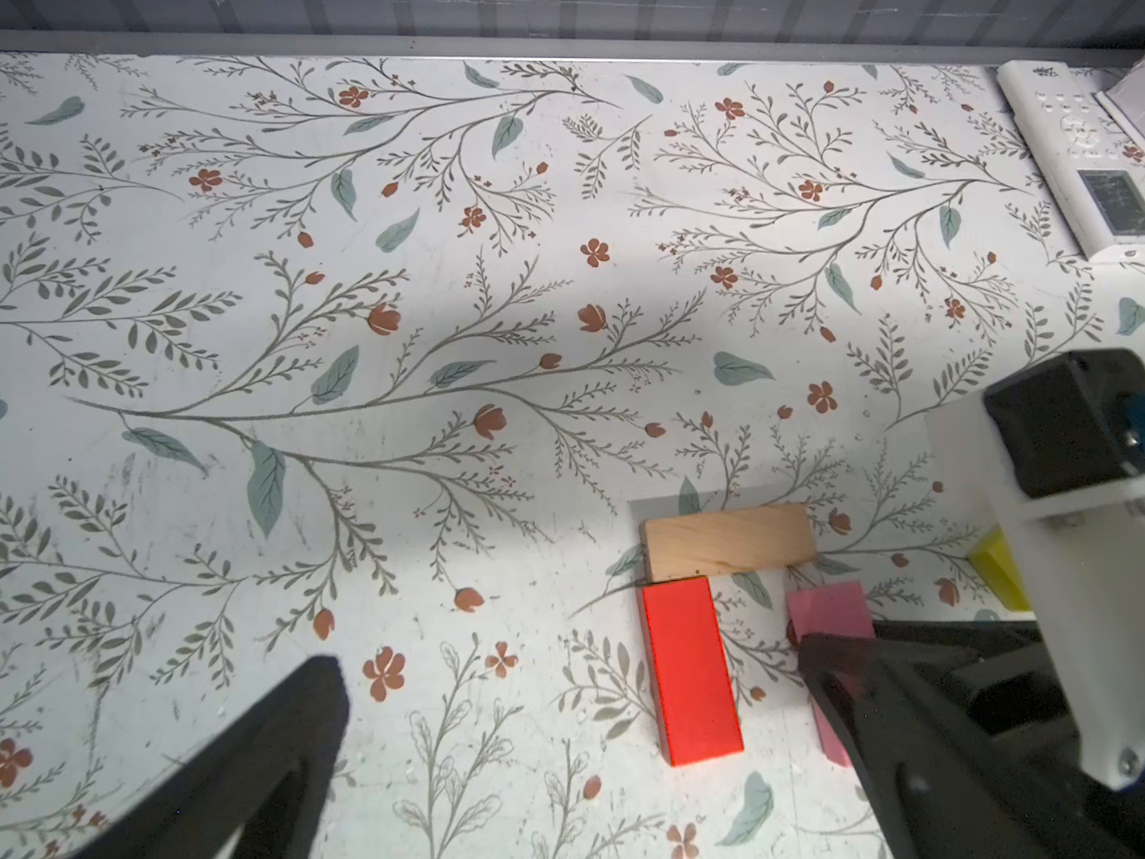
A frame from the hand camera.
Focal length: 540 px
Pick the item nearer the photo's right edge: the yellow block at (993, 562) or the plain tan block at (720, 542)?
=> the yellow block
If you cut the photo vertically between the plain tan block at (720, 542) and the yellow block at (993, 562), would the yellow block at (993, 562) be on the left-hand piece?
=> no
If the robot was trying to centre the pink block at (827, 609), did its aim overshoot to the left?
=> yes
